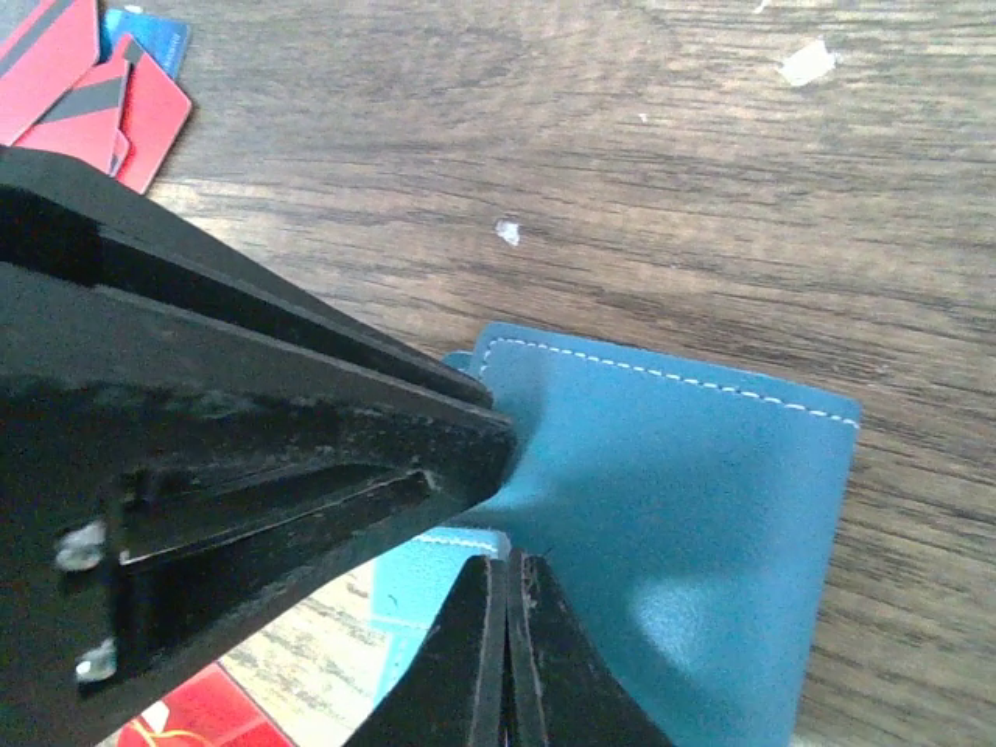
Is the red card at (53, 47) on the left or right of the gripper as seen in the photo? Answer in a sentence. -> Horizontally, the red card at (53, 47) is offset from the gripper to the left.
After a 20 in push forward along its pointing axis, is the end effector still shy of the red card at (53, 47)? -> No
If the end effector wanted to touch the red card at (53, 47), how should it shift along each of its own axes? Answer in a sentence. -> The TCP reaches the red card at (53, 47) after a tool-frame translation of 6.9 in left, 3.4 in up and 7.6 in forward.
